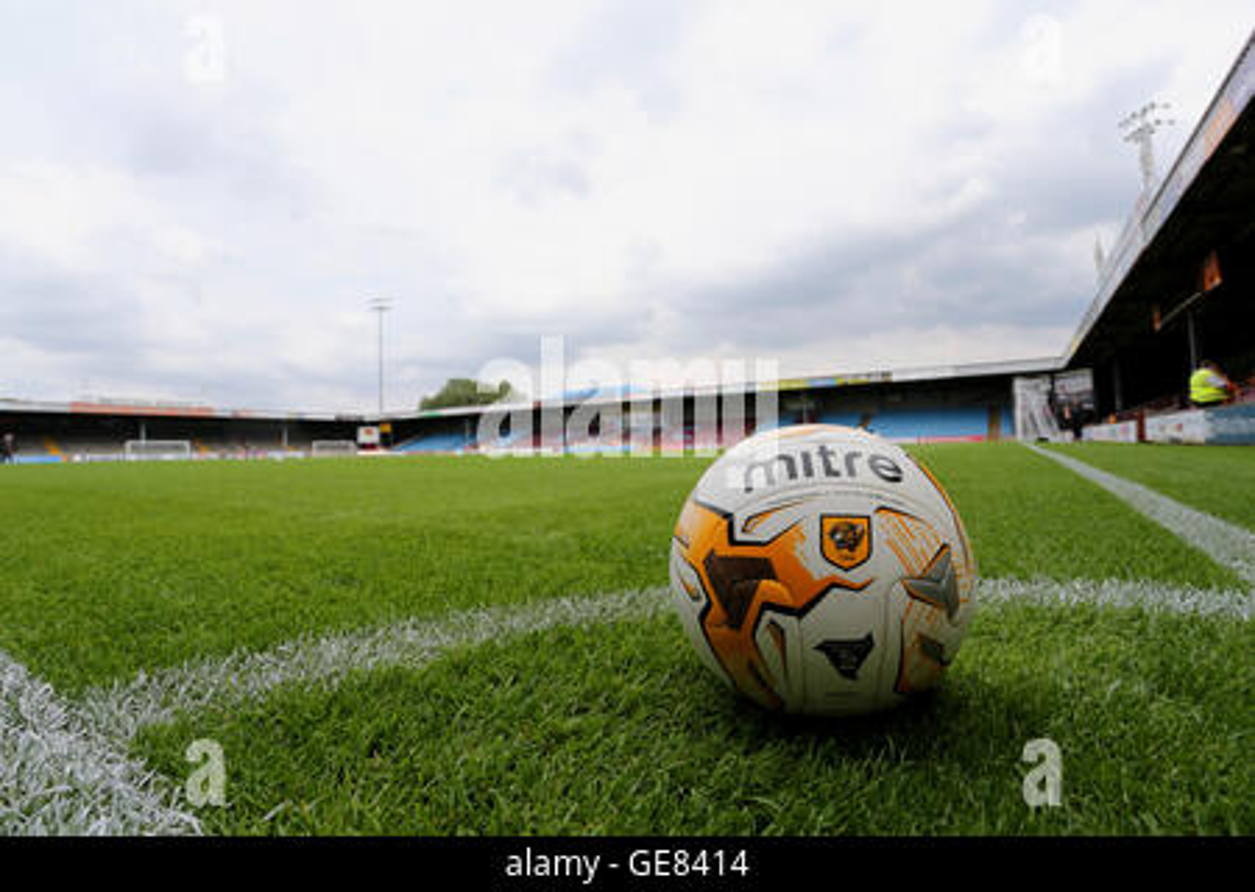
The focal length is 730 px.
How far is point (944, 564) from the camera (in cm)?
53.5
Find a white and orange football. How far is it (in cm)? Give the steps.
Location: (824, 572)
Edges: (687, 503), (960, 642)
Size in pixels = √((960 − 687)² + (642 − 503)²) = 306 px
Actual size ≈ 22.0 cm
Depth = focal length × actual size / size in pixels = 730 × 22.0 / 306 = 52.5 cm
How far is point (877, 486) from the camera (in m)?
0.539
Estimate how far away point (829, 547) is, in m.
0.514
